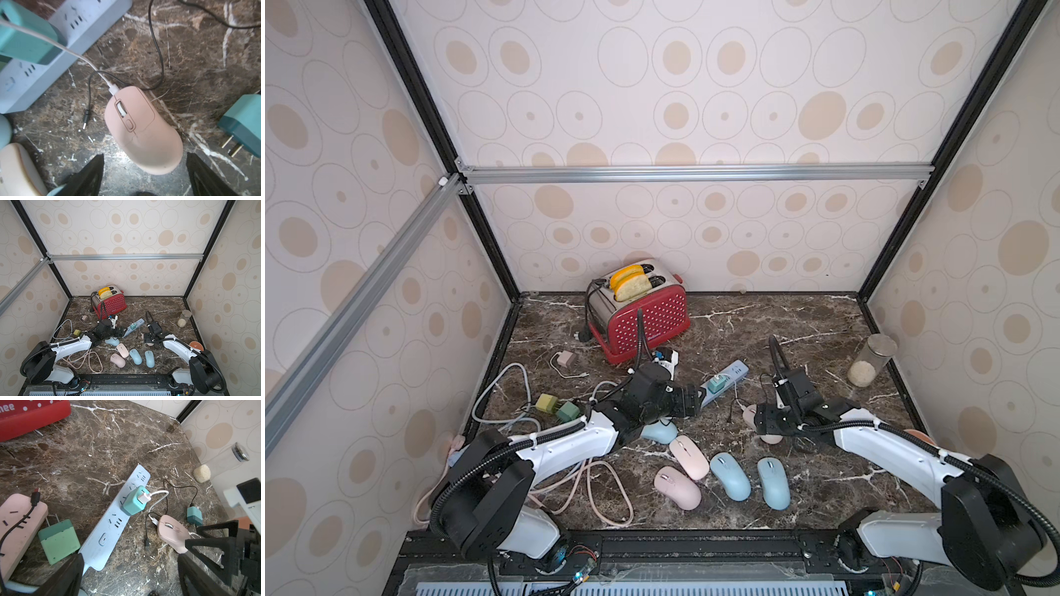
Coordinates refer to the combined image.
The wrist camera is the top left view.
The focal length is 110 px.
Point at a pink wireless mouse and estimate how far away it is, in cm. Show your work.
Position in the image: (141, 130)
Opposite edges: (112, 96), (174, 169)
Size in pixels = sqrt((174 - 112)^2 + (169 - 96)^2) = 96 px
Physical size: about 10.1 cm
Depth = focal length * physical size / size in pixels = 110 * 10.1 / 96 = 11.6 cm
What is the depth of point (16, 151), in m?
0.157
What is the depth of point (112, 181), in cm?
15.5
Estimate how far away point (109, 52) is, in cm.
15.5
